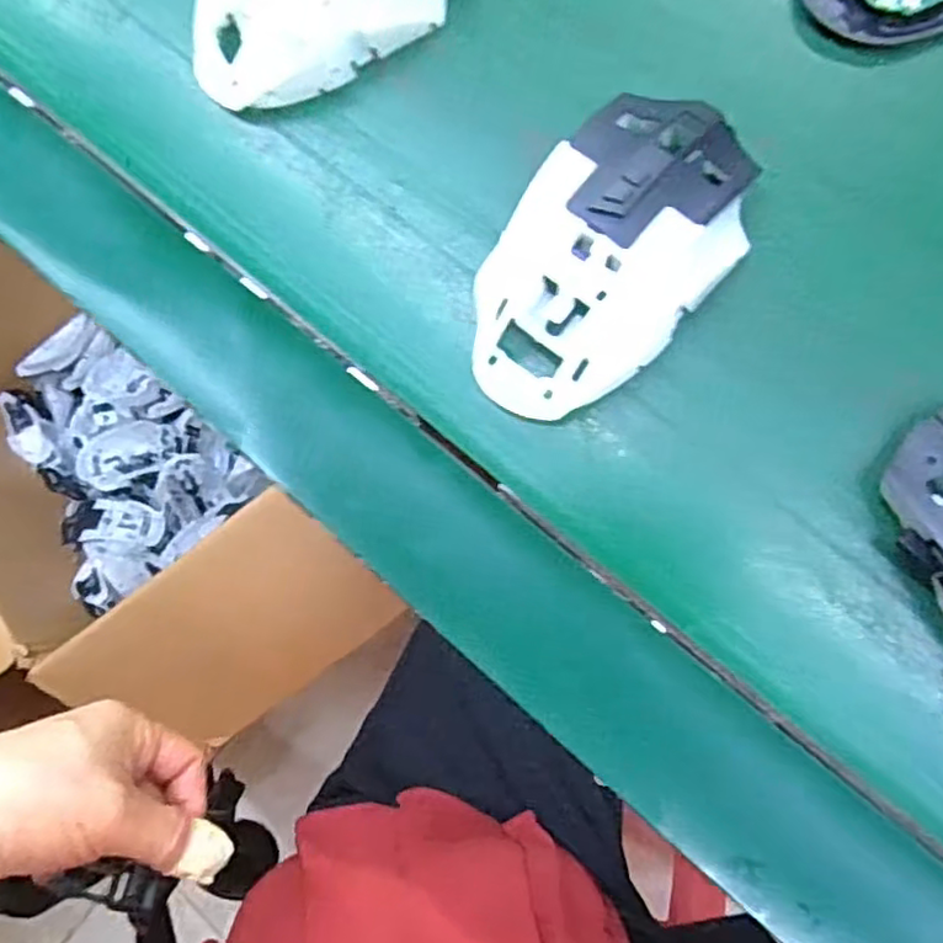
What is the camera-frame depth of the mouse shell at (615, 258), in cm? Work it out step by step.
Edge pixels: (722, 114), (482, 393)
True size across the line of sight ≈ 12.1 cm
Size in pixels = √((722 - 482)² + (393 - 114)²) = 368 px
Focal length ≈ 760 px
Depth = focal length × true size / size in pixels = 760 × 12.1 / 368 = 25.0 cm
